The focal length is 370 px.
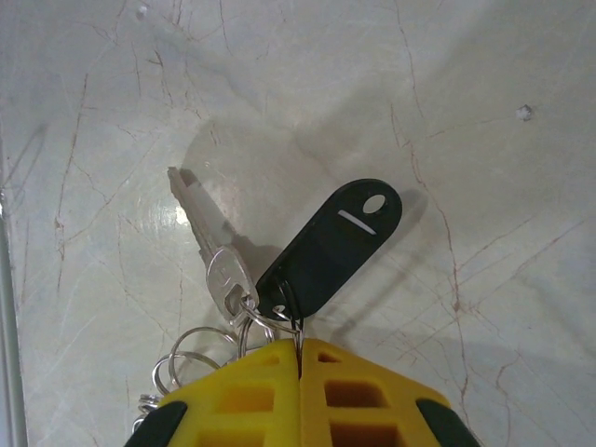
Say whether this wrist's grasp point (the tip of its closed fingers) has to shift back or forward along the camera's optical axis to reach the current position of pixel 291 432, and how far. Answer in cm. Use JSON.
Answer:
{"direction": "back", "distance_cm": 3.7}

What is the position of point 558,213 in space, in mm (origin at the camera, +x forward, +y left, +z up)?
(93, -68, 3)

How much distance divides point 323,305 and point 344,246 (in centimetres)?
2.0

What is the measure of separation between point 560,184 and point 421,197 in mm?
34

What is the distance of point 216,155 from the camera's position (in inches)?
4.52

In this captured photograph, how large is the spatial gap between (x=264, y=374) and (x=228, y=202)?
57mm

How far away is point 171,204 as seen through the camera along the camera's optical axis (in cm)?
11.8

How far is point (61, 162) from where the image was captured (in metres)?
0.128

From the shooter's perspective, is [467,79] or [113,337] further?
[113,337]

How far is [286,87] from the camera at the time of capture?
0.110 metres

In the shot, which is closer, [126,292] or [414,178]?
[414,178]

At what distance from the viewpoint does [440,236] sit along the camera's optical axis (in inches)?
3.91

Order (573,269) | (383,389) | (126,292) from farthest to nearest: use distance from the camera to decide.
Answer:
(126,292)
(573,269)
(383,389)

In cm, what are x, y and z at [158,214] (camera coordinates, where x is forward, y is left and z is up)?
(11.9, 4.4, 0.3)

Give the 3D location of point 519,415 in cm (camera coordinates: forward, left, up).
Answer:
(9.4, -5.8, -5.0)

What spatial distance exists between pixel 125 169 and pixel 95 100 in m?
0.028

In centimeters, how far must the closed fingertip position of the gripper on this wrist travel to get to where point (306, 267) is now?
2.5

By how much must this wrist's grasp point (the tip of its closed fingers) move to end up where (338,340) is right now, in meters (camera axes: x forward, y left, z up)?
(0.012, -0.011, 0.002)

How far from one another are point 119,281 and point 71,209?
32 mm

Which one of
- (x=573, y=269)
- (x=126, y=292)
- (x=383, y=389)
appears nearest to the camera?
(x=383, y=389)

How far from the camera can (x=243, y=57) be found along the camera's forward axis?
0.372ft

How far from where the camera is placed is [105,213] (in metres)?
0.124

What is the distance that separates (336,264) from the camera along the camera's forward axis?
0.327 ft

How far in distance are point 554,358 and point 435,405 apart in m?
0.053

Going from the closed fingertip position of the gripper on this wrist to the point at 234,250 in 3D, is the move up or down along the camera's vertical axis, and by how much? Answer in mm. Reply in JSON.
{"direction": "up", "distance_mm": 28}

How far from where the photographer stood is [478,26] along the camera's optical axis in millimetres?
98

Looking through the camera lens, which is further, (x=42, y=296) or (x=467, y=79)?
(x=42, y=296)
